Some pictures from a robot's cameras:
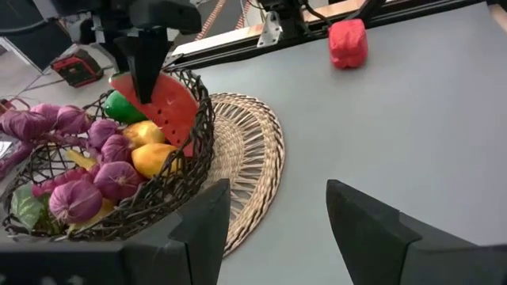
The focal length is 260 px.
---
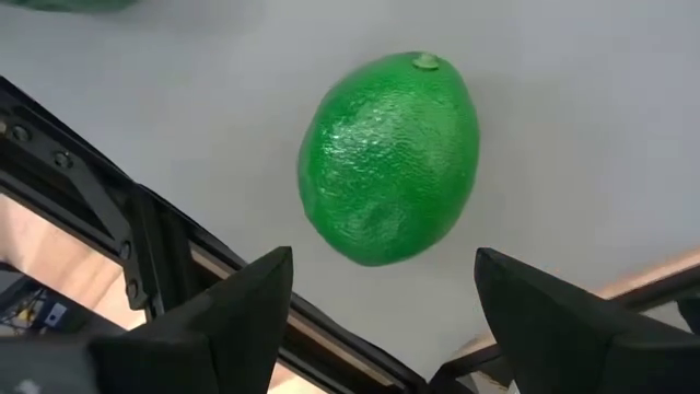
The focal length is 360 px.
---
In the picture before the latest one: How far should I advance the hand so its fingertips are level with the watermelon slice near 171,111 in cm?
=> About 23.6 cm.
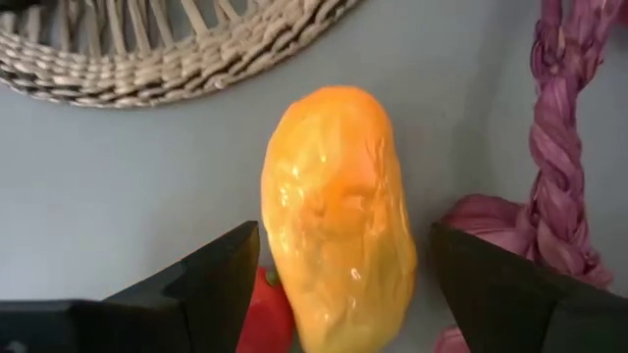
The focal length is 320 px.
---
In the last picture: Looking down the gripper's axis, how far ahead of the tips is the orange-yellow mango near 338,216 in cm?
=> About 0.7 cm.
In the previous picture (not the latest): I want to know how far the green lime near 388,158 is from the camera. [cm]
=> About 10.9 cm.
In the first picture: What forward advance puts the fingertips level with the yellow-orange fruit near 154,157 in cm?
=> About 23.6 cm.
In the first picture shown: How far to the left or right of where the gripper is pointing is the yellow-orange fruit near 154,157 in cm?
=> Left: 15.3 cm.
